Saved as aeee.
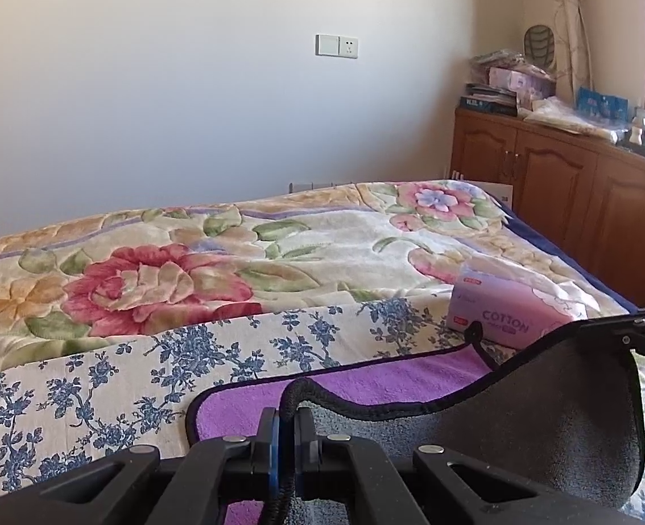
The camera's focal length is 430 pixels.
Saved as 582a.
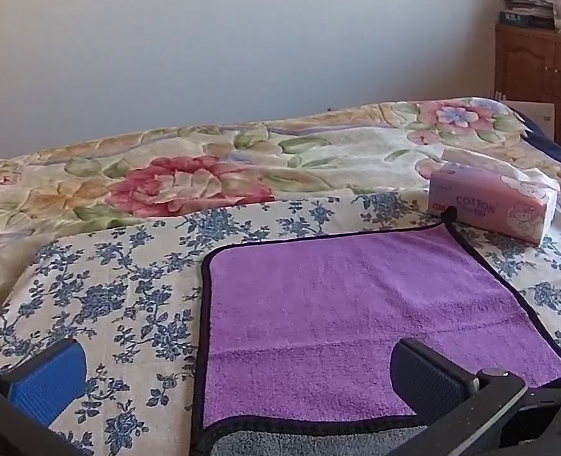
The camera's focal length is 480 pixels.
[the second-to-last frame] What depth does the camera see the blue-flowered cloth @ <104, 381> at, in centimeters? approx. 34.0 cm
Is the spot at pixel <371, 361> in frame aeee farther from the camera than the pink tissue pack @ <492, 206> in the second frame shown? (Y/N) N
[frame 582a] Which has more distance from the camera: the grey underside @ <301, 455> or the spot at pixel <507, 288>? the spot at pixel <507, 288>
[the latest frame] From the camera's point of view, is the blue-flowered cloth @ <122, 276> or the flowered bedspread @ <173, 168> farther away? the flowered bedspread
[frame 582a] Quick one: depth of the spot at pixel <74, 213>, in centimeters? approx. 68.3 cm
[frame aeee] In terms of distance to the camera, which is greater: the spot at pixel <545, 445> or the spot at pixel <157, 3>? the spot at pixel <157, 3>
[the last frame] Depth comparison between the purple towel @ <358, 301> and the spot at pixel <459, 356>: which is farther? the purple towel @ <358, 301>
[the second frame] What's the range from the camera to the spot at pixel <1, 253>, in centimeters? approx. 56.7 cm
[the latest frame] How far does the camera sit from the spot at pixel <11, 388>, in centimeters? approx. 9.4 cm
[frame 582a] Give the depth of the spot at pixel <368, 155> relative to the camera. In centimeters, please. approx. 86.3 cm
